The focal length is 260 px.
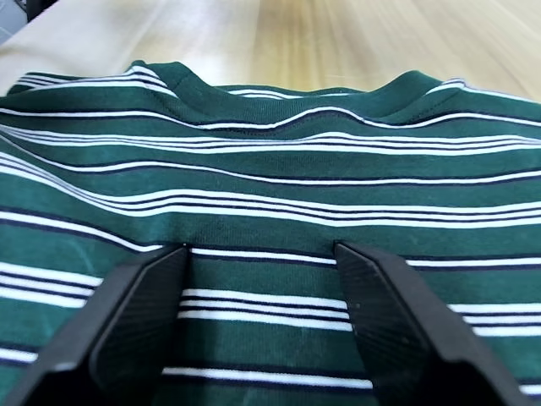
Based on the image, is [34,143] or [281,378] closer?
[281,378]

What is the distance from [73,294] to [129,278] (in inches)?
1.32

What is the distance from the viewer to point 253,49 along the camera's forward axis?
0.201 m

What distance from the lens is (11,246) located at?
0.081 metres

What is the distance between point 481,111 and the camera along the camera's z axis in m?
0.136

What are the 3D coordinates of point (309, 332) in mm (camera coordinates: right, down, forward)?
(13, 39, 86)

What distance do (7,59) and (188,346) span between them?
0.874 feet

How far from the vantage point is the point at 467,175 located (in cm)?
12.0

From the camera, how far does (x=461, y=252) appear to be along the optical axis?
103mm

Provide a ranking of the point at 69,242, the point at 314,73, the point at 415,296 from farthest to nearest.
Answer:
1. the point at 314,73
2. the point at 69,242
3. the point at 415,296

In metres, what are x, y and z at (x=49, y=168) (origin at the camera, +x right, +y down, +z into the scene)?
(-0.092, -0.020, 0.107)

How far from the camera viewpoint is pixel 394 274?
6.7 centimetres

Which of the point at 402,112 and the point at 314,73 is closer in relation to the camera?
the point at 402,112

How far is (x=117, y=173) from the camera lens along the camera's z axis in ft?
0.372

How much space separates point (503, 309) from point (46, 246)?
0.538 ft

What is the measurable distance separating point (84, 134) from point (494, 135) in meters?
0.206

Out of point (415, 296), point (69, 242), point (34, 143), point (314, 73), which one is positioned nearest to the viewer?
point (415, 296)

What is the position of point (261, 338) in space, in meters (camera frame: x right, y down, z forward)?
(-0.003, 0.041, 0.086)

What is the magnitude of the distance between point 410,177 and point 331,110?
49 millimetres

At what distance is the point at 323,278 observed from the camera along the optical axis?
9.5cm

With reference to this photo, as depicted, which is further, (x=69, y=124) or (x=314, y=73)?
(x=314, y=73)

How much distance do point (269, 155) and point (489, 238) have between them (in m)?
0.100

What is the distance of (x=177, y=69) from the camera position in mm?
143
